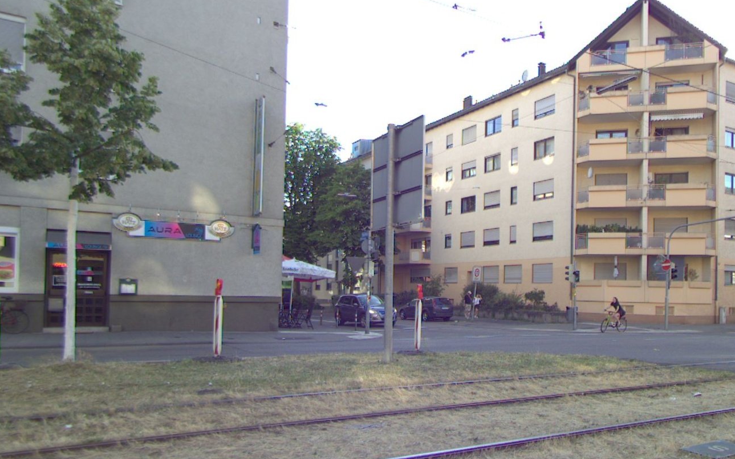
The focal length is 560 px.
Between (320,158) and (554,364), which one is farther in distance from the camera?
(320,158)

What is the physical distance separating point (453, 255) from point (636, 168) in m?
16.8

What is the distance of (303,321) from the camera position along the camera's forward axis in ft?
79.4

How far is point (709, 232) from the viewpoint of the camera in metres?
31.8

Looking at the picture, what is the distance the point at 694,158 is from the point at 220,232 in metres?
29.1

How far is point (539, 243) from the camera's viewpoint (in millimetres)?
37801

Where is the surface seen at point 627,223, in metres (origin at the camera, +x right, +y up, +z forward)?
(15.64, 0.35, 32.76)

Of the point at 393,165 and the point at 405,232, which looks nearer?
the point at 393,165

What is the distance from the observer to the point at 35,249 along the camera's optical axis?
17.6 metres

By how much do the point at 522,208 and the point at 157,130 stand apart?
27036 mm

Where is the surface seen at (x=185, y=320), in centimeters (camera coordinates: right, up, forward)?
(-614, -297, 1942)

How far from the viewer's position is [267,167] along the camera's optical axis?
830 inches

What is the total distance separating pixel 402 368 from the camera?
8776mm

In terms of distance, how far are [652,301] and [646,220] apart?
529 cm

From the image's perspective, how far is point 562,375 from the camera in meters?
8.58

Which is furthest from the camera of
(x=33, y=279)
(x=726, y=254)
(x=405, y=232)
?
(x=405, y=232)

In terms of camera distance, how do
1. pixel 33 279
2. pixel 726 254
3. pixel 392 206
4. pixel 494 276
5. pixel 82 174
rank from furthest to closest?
pixel 494 276 → pixel 726 254 → pixel 33 279 → pixel 392 206 → pixel 82 174

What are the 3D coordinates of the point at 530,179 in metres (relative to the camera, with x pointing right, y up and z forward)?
(11.53, 3.37, 39.10)

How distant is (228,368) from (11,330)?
1039 cm

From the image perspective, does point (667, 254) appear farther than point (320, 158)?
No

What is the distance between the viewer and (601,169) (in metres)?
35.6

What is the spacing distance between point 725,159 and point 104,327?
35278 mm

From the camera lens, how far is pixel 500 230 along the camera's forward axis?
1637 inches
